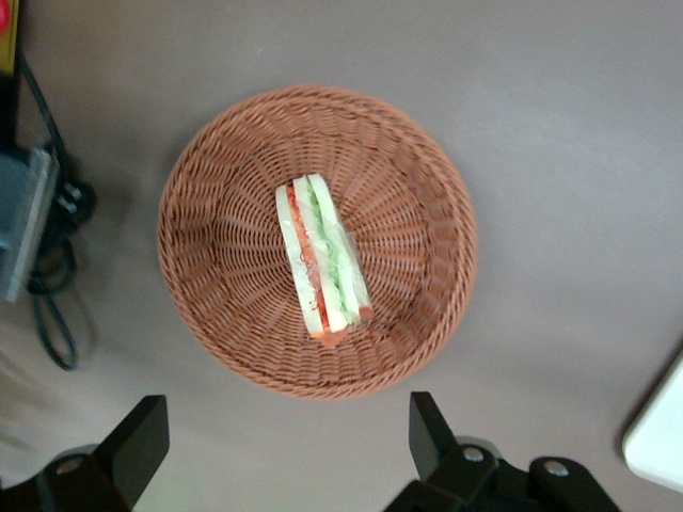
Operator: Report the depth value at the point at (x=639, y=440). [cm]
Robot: The point at (x=639, y=440) sits 44.9 cm from the camera.
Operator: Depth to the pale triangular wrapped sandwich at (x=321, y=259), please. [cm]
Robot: The distance between the lens and the pale triangular wrapped sandwich at (x=321, y=259) is 33.9 cm.
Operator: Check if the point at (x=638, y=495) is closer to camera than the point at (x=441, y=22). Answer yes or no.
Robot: no
